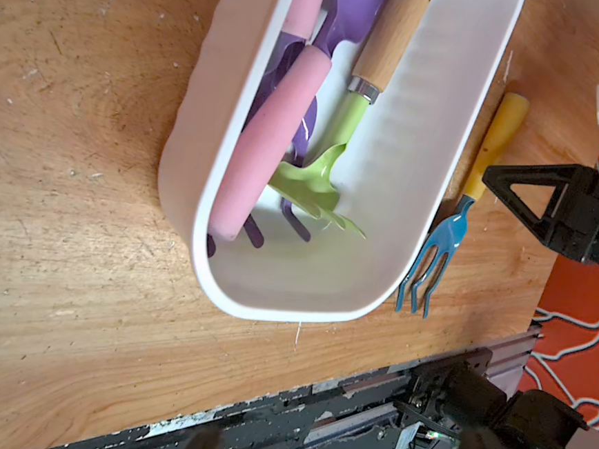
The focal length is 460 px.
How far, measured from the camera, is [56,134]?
0.198 metres

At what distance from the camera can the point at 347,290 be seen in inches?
10.86

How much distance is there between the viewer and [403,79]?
12.06 inches

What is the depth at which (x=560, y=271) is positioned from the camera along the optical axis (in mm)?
774

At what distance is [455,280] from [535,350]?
1.395 feet

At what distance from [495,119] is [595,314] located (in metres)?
0.487

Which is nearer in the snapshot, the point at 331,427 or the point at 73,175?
the point at 73,175

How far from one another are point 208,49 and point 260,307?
0.111m

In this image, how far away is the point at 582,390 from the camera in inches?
29.27

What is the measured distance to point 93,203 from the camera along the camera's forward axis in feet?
0.721

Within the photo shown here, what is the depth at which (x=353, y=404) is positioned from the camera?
45.4cm

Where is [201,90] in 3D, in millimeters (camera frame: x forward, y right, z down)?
(201, -42, -55)

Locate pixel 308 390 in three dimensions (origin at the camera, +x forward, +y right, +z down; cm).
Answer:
(39.4, 0.9, 12.6)

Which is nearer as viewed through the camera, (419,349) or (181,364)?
(181,364)

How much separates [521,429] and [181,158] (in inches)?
18.14

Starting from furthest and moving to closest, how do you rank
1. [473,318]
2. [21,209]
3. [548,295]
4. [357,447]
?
[548,295], [473,318], [357,447], [21,209]

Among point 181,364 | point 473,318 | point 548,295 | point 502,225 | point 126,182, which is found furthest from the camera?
point 548,295

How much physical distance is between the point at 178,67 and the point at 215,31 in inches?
1.06

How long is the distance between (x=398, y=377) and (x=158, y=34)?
40.9 cm

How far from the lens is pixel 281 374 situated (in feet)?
1.166

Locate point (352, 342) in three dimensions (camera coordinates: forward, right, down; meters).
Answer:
(0.403, 0.047, 0.093)

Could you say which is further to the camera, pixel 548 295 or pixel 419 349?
pixel 548 295

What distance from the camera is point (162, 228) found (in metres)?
0.247
